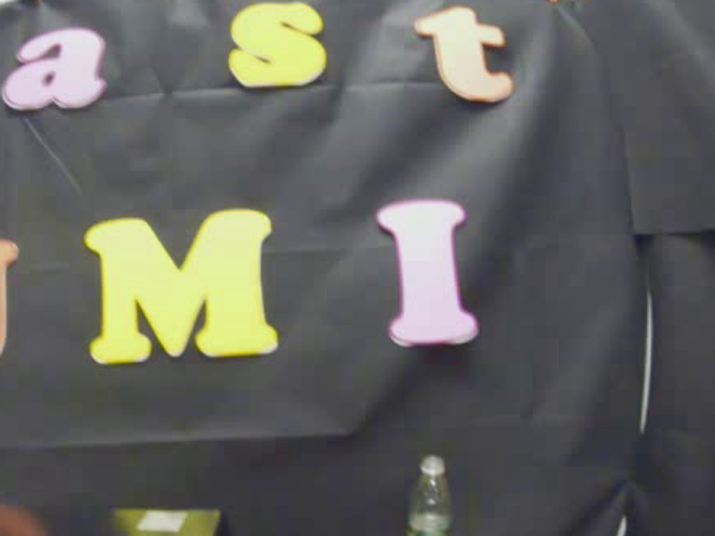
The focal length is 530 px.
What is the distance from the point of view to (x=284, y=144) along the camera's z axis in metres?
1.011

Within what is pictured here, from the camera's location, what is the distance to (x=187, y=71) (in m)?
0.989

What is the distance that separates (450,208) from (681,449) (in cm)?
72.0

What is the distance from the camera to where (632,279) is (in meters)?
1.037

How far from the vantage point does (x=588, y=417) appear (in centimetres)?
97.7

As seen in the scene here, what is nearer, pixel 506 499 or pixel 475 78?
pixel 506 499

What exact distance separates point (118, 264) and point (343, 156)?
1.636 feet

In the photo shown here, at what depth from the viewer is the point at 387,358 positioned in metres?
0.958

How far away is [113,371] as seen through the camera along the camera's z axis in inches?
34.32

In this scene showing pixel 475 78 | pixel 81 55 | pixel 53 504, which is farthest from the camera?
pixel 475 78

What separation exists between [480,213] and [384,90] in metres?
0.354

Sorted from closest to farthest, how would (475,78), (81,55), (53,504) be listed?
(53,504) → (81,55) → (475,78)

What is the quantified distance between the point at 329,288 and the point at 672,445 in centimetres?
79.0

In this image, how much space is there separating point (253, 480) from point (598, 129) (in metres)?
1.166

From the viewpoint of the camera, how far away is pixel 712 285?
0.821m

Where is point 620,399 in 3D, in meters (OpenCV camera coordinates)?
(0.587, 0.284, 0.993)

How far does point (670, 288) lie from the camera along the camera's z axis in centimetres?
93.5

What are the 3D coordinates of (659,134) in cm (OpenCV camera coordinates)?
(65.9, -37.4, 95.2)

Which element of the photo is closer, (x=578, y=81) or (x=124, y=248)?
(x=124, y=248)

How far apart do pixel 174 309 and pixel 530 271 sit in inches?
27.87

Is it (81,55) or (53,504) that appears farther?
(81,55)

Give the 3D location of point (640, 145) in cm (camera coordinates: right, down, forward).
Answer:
(64.1, -35.4, 101.8)

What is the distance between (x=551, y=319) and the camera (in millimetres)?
1011
